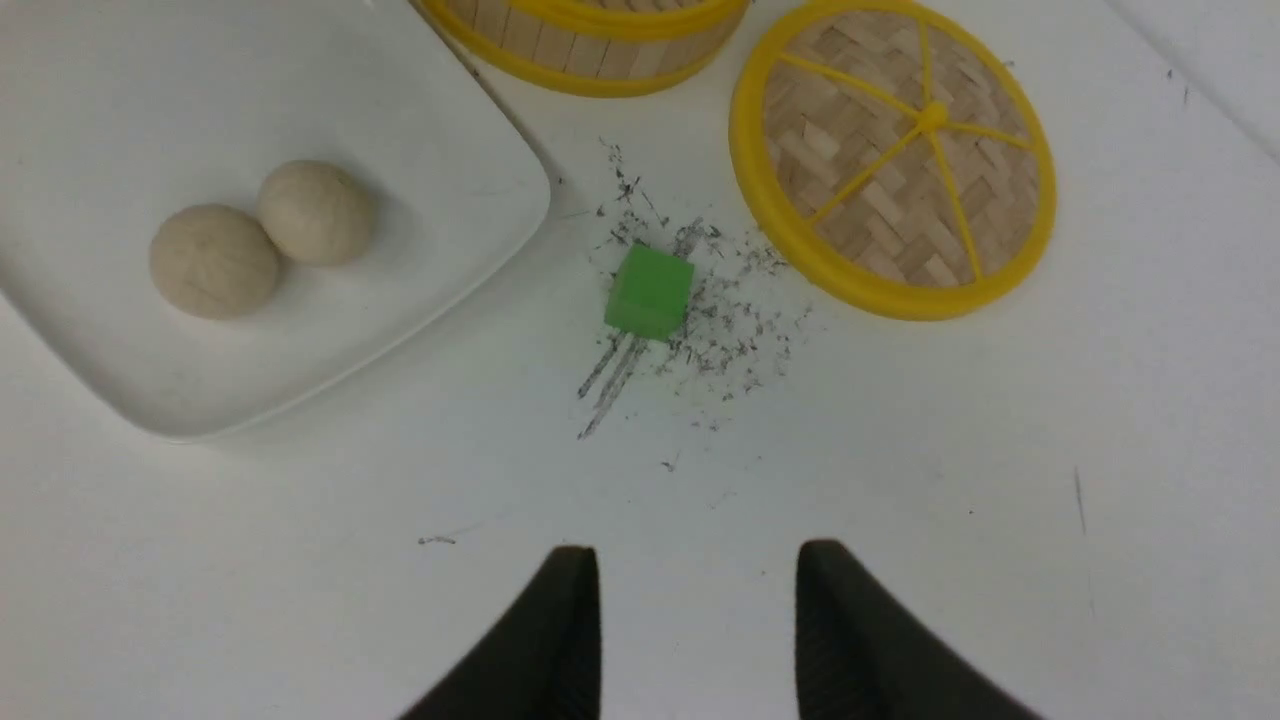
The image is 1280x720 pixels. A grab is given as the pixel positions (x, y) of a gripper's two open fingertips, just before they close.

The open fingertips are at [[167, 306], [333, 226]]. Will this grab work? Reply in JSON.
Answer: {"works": false, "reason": "finger_hits_object"}

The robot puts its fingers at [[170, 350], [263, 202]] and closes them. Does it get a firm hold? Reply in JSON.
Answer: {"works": false, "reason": "finger_hits_object"}

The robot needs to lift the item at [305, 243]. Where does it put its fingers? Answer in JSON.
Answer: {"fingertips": [[230, 195], [305, 305]]}

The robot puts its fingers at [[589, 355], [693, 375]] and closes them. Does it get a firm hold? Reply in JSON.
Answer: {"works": false, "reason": "misses"}

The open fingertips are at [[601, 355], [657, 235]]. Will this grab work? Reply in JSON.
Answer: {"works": true}

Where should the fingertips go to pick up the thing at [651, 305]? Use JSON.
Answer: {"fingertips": [[593, 282], [693, 316]]}

